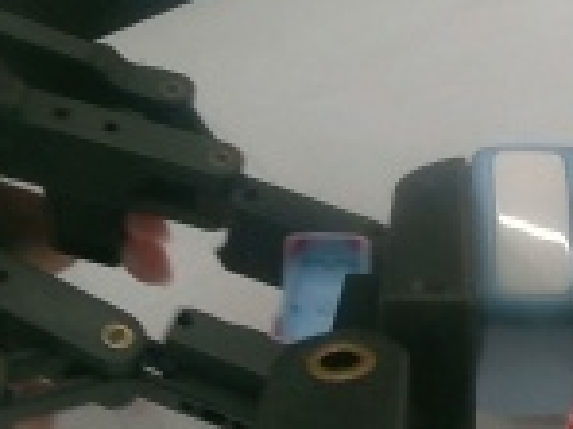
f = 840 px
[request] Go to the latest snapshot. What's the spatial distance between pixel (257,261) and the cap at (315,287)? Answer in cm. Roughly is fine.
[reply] Around 3 cm
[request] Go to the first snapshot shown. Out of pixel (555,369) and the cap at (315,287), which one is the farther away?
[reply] The cap at (315,287)
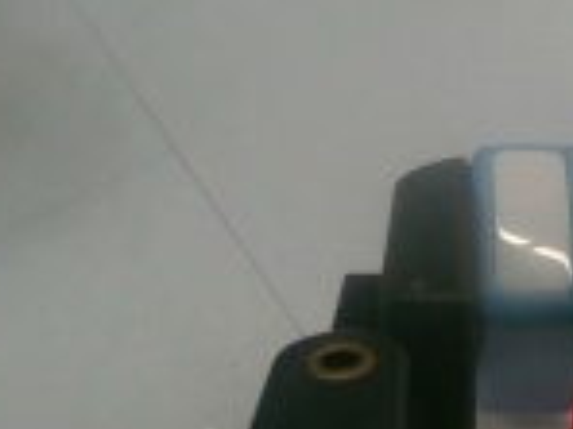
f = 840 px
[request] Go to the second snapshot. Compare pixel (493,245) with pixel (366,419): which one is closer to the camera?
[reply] Pixel (366,419)
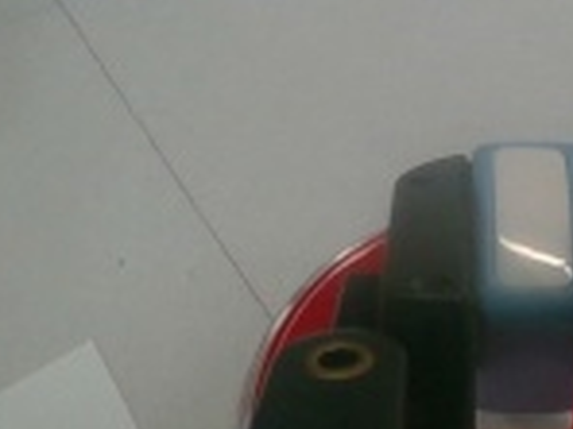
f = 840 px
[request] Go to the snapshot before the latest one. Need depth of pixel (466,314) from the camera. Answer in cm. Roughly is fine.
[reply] Around 7 cm
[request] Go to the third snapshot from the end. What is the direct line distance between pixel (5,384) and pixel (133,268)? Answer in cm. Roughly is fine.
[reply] Around 7 cm
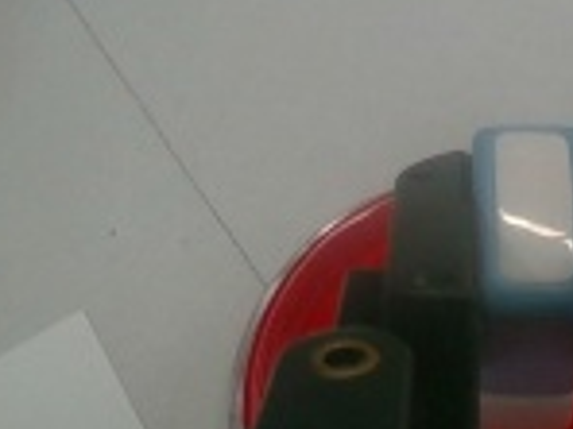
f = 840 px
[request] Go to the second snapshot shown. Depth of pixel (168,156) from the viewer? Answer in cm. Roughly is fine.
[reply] Around 28 cm
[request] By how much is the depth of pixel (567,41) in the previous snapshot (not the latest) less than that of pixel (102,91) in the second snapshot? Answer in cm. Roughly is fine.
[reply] 11 cm
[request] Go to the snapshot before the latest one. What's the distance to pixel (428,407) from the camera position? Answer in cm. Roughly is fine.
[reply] Around 8 cm
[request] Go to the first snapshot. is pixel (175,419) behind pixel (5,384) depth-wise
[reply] Yes
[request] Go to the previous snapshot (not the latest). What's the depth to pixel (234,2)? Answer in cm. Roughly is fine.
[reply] Around 22 cm
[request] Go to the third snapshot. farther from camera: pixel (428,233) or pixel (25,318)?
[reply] Pixel (25,318)
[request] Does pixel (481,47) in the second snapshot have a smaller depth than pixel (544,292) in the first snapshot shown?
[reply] No
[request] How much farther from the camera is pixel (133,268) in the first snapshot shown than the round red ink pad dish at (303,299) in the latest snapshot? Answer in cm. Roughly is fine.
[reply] 7 cm
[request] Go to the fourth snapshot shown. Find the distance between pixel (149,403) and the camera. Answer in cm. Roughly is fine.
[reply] Around 15 cm
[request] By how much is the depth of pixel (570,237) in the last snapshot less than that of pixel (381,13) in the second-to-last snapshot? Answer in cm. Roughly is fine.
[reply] 12 cm
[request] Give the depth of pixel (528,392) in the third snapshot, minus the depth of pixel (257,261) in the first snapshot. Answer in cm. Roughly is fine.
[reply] -10 cm
